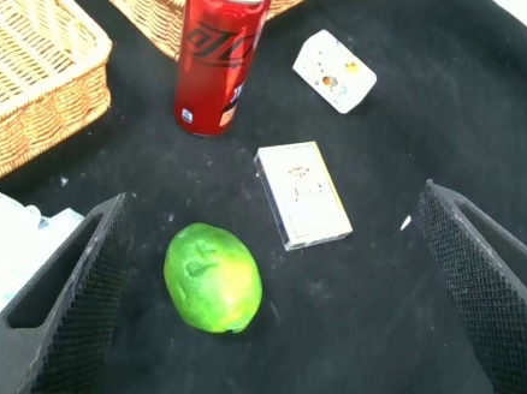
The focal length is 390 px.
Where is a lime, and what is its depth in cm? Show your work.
Location: (212, 279)
Opposite edges: (212, 226), (212, 333)
Span in the image = 333 - 226 = 107 px
Actual span ≈ 7.3 cm
Distance from the camera = focal length * actual span / span in the image = 390 * 7.3 / 107 = 26.6 cm
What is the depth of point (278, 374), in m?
0.30
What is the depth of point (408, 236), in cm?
38.5
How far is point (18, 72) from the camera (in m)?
0.34
